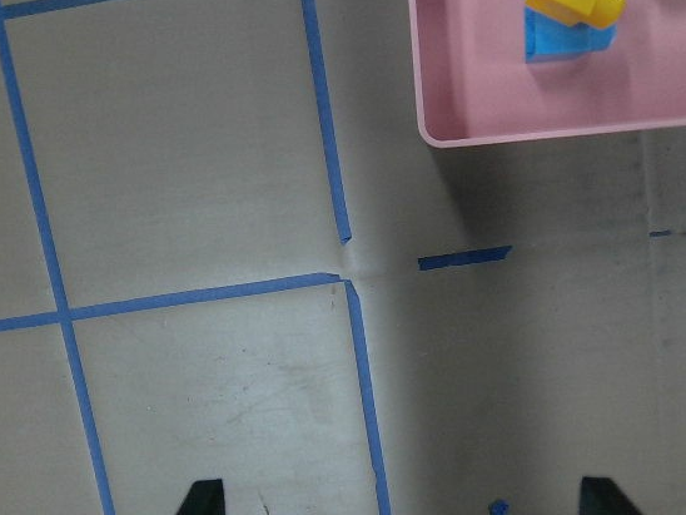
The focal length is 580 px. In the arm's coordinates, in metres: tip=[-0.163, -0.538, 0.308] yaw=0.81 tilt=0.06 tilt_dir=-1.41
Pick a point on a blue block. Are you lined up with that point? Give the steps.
Blue block: at (552, 41)
Spot straight below the gripper: (390, 286)
Gap right in the picture ≈ 0.113 m
Gap up in the picture ≈ 0.179 m
Picture right, in the arm's axes = (cos(yaw), sin(yaw)) = (cos(0.81), sin(0.81)) = (0.689, 0.724)
Picture up, in the arm's axes = (-sin(yaw), cos(yaw)) = (-0.724, 0.689)
Move = gap right · picture right + gap up · picture up = 0.113 · (0.689, 0.724) + 0.179 · (-0.724, 0.689) = (-0.052, 0.205) m
Target = tip + move = (-0.163, -0.538) + (-0.052, 0.205) = (-0.215, -0.333) m
Distance to move = √((-0.052)² + 0.205²) = 0.211 m
Lined up (within 0.02 m)? 0.211 ≥ 0.02, so no
